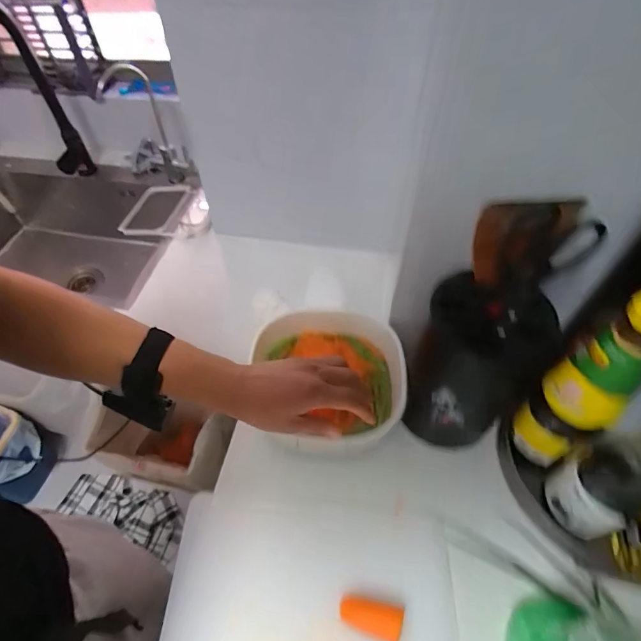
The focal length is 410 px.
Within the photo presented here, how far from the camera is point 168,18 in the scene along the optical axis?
56.7cm

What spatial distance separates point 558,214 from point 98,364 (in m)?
0.417

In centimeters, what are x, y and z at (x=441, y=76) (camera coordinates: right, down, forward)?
(11.5, -23.7, 41.1)

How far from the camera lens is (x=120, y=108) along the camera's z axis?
93.9 cm

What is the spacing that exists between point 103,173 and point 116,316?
814mm

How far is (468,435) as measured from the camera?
568mm

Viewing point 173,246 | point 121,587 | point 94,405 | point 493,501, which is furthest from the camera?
point 94,405

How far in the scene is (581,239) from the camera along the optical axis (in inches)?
14.35

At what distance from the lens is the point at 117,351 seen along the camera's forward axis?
35.7 centimetres

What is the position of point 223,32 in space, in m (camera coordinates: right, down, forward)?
(-0.129, -0.376, 0.522)

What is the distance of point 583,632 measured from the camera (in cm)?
34.6

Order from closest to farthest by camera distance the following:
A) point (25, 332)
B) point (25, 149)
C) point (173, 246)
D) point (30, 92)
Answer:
point (25, 332) < point (173, 246) < point (30, 92) < point (25, 149)

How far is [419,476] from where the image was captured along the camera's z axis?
1.793 ft

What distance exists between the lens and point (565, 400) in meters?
0.396

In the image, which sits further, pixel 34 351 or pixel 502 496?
pixel 502 496

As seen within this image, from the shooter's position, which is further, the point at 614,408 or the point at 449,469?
the point at 449,469

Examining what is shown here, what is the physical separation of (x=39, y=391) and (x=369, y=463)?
3.815 ft

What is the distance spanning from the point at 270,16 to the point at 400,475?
1.855 feet

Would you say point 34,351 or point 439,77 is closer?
point 34,351

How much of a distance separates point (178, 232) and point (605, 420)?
29.97 inches

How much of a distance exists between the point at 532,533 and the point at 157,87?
108.2 cm

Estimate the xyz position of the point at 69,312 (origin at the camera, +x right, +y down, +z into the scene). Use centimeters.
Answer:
(-22.4, -0.7, 33.9)

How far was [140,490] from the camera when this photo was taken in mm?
1243
